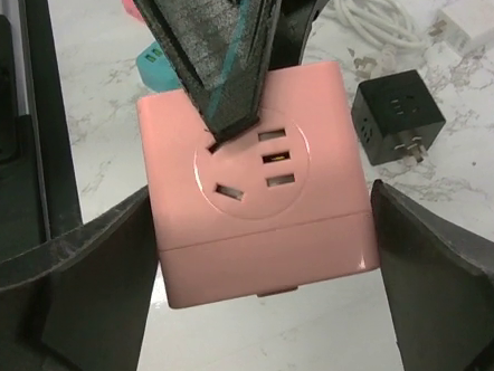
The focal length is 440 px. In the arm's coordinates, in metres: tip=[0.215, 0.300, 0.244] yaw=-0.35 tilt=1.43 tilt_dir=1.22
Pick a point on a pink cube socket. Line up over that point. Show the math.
Pink cube socket: at (265, 213)
Going straight down, the gripper lands at: (268, 194)
Offset right in the image ~ -0.001 m
Offset up in the image ~ -0.018 m
Image right, in the arm's axes = (cos(yaw), sin(yaw)) = (cos(-0.35), sin(-0.35)) = (0.939, -0.343)
Image up, in the arm's axes = (-sin(yaw), cos(yaw)) = (0.343, 0.939)
Move = offset right * image right + offset up * image up = -0.001 * (0.939, -0.343) + (-0.018) * (0.343, 0.939) = (-0.007, -0.017) m
New position = tip + move = (0.215, 0.300) + (-0.007, -0.017) = (0.208, 0.283) m
Distance to move = sqrt((-0.007)**2 + (-0.017)**2) = 0.018 m
Already lined up (within 0.02 m)? 0.018 < 0.02, so yes
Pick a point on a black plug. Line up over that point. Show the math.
Black plug: at (399, 121)
Going straight down, the gripper lands at: (268, 194)
Offset right in the image ~ 0.114 m
Offset up in the image ~ 0.144 m
Image right, in the arm's axes = (cos(yaw), sin(yaw)) = (cos(-0.35), sin(-0.35)) = (0.939, -0.343)
Image up, in the arm's axes = (-sin(yaw), cos(yaw)) = (0.343, 0.939)
Move = offset right * image right + offset up * image up = 0.114 * (0.939, -0.343) + 0.144 * (0.343, 0.939) = (0.156, 0.096) m
New position = tip + move = (0.215, 0.300) + (0.156, 0.096) = (0.371, 0.396) m
Distance to move = sqrt(0.156**2 + 0.096**2) = 0.183 m
Already lined up (within 0.02 m)? 0.183 >= 0.02, so no
